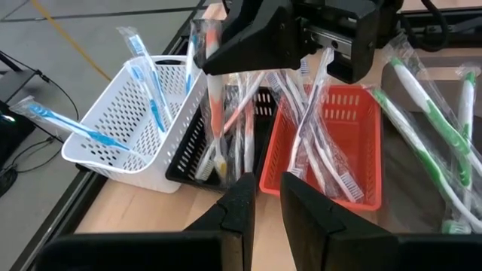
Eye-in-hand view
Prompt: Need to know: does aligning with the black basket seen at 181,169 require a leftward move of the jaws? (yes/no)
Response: Yes

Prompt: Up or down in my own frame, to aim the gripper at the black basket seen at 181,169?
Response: To aim directly at the black basket seen at 181,169, the end effector must shift, in its own frame, down.

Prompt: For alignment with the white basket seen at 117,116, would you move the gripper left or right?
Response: Looks like left.

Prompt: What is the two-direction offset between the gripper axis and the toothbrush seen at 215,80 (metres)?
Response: To line the gripper up with the toothbrush seen at 215,80 in its own frame, it should move 0.034 m to the left and 0.031 m up.

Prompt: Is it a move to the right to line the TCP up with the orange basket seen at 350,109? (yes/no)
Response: Yes

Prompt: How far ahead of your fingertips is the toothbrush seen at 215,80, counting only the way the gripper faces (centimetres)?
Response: That'd be 11.3 cm.

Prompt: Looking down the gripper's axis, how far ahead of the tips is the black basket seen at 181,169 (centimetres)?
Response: 17.7 cm forward.

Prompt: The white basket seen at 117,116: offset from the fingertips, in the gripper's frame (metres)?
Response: Move the gripper 0.206 m to the left, 0.042 m down and 0.270 m forward.

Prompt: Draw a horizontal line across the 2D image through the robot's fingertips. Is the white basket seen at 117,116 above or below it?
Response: The white basket seen at 117,116 appears above the robot's fingertips in the 2D image.

